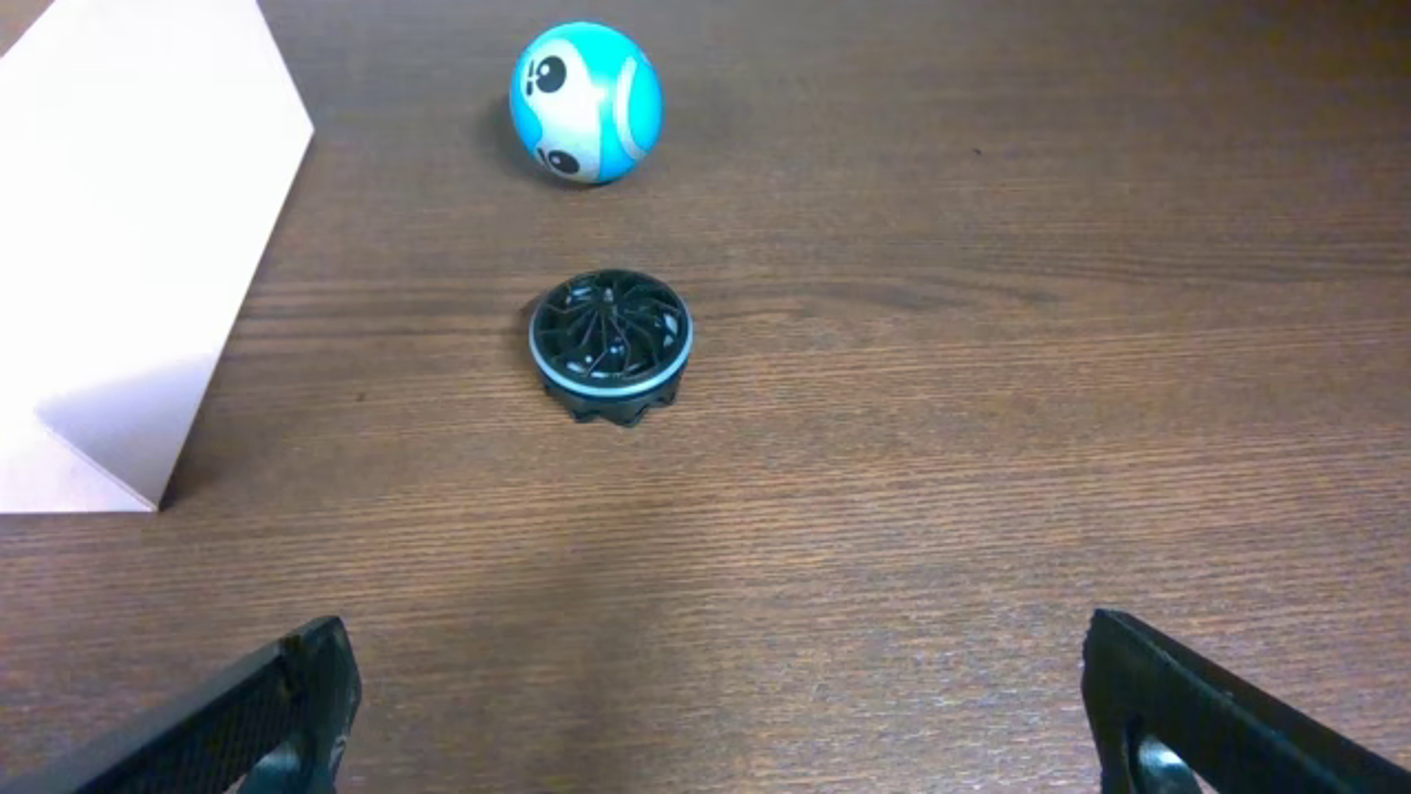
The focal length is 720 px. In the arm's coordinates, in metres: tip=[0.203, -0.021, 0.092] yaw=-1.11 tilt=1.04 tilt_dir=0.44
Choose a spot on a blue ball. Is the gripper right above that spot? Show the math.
Blue ball: at (585, 87)
Spot straight below the gripper: (681, 772)
Offset right in the picture ≈ -0.042 m
Offset up in the picture ≈ 0.217 m
Picture right, in the arm's axes = (cos(yaw), sin(yaw)) = (cos(-1.11), sin(-1.11)) = (0.445, -0.896)
Picture up, in the arm's axes = (-sin(yaw), cos(yaw)) = (0.896, 0.445)
Move = offset right × picture right + offset up × picture up = -0.042 × (0.445, -0.896) + 0.217 × (0.896, 0.445) = (0.176, 0.134) m
New position = tip + move = (0.203, -0.021) + (0.176, 0.134) = (0.379, 0.113) m
Length of the move = √(0.176² + 0.134²) = 0.221 m
Lined up (within 0.02 m)? 0.221 ≥ 0.02, so no
